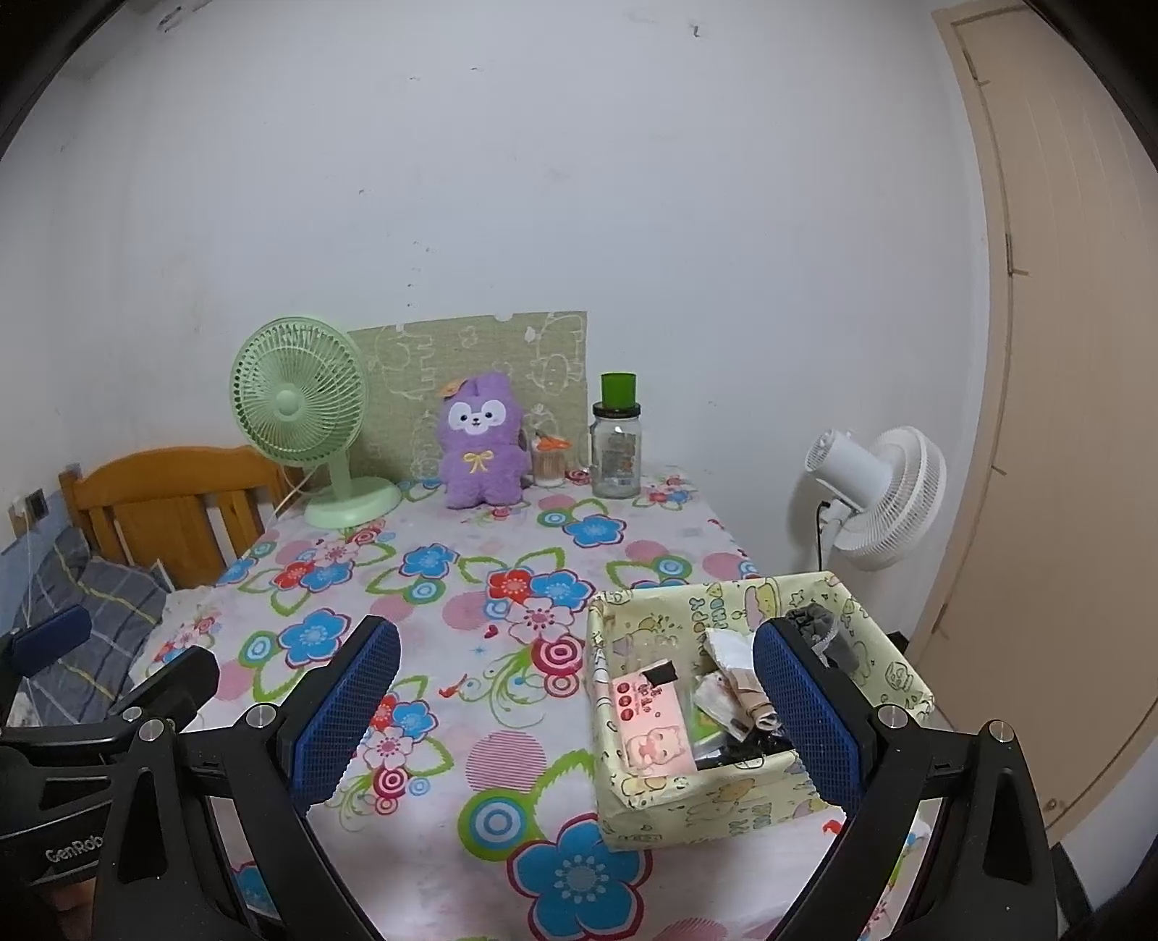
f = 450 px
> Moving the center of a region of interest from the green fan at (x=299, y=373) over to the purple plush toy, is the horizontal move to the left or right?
right
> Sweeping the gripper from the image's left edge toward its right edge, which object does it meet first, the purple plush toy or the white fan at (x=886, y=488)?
the purple plush toy
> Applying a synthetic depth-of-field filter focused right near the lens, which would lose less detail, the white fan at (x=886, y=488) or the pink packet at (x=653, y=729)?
the pink packet
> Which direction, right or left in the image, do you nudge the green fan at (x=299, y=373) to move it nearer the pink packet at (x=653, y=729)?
right
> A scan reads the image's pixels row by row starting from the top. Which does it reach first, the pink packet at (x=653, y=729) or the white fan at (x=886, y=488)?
the white fan
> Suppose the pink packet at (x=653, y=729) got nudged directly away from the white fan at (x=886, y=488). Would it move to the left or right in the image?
left
